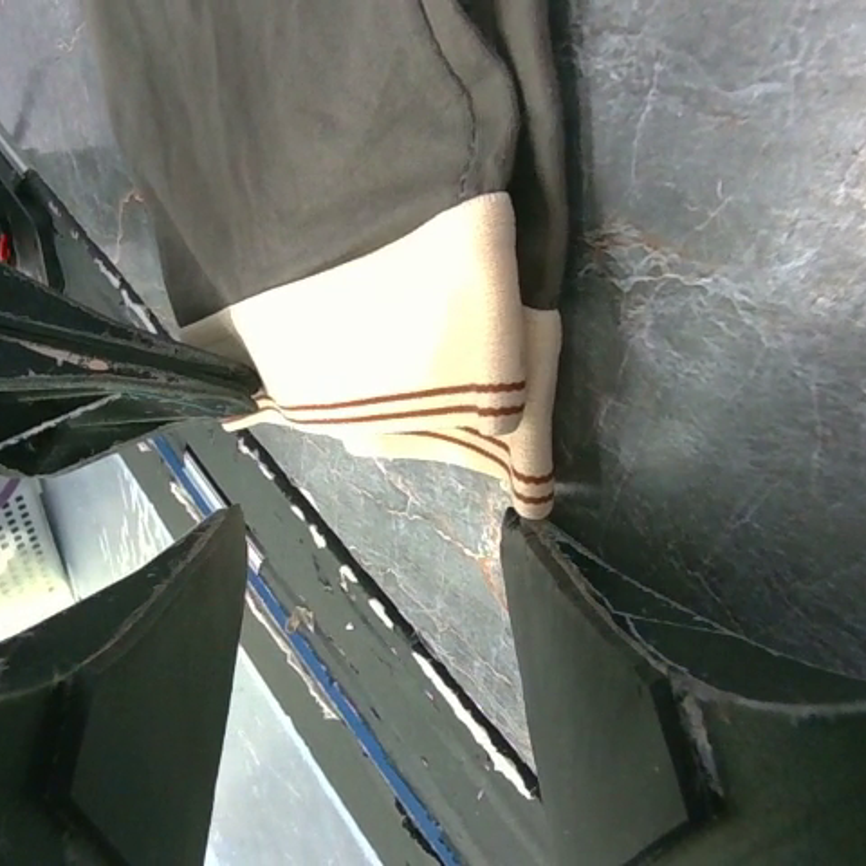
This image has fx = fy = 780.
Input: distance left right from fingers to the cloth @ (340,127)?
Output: Left 0.007 metres.
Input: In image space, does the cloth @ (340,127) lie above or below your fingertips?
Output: Above.
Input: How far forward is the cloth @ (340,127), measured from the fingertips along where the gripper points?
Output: 0.057 metres.
